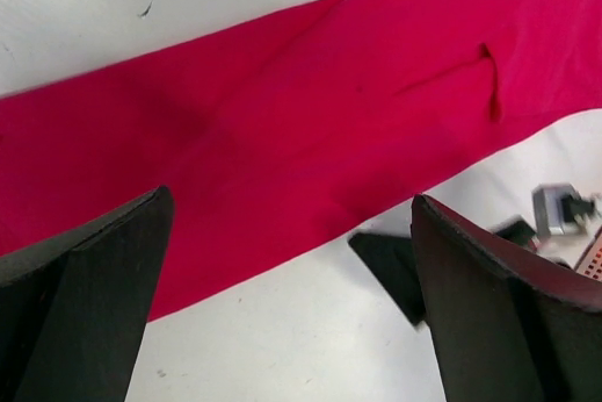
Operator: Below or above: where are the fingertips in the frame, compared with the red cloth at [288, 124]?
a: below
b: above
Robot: a
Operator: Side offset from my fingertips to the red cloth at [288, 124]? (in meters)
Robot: 0.011 m to the left
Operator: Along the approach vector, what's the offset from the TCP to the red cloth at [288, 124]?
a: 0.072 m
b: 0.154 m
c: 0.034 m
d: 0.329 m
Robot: b
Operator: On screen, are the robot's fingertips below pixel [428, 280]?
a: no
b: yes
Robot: a
